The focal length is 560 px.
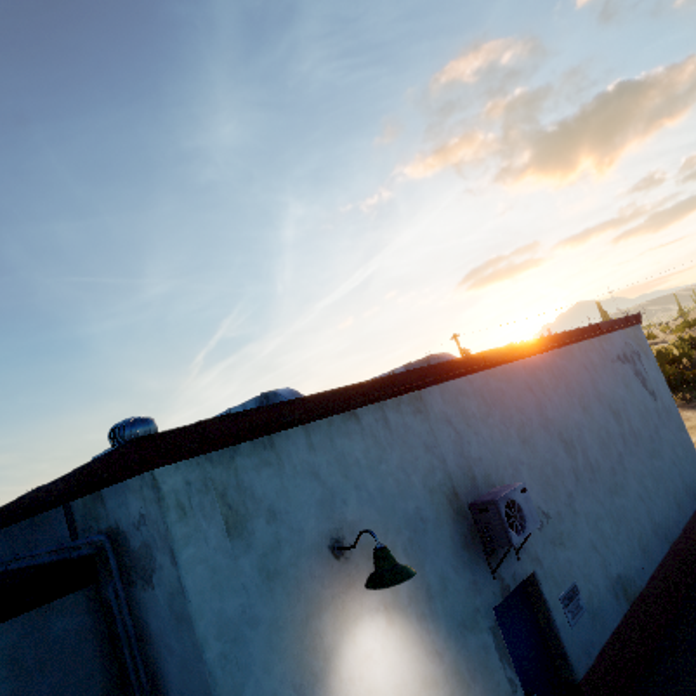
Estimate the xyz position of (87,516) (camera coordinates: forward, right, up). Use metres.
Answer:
(4.95, -2.48, -1.62)

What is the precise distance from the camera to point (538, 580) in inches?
293

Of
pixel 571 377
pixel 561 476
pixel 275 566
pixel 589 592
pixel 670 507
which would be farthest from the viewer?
pixel 670 507

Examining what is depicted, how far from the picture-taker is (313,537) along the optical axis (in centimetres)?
502

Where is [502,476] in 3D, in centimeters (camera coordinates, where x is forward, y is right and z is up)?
(768, 198, -175)

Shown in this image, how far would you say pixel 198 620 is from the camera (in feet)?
13.0

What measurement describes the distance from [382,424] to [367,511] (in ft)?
3.40

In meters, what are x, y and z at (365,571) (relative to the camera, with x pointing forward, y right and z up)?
(5.33, 0.13, -2.17)

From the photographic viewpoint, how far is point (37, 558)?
600 centimetres

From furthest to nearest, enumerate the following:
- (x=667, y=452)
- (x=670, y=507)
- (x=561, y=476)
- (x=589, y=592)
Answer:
(x=667, y=452) > (x=670, y=507) > (x=561, y=476) > (x=589, y=592)

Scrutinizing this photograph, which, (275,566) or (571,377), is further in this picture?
(571,377)

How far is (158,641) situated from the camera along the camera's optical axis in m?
4.31

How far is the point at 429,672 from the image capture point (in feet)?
18.0

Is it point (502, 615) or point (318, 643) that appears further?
point (502, 615)

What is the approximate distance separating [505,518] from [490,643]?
4.44ft

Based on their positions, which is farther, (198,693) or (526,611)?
(526,611)

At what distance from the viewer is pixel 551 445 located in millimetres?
8989

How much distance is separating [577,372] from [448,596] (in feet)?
19.5

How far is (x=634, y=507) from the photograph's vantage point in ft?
34.1

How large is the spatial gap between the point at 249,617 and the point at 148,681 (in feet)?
3.45

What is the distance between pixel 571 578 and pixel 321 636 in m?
4.69

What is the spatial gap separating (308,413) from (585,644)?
5286 millimetres

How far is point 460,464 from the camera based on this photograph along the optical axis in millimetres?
7091
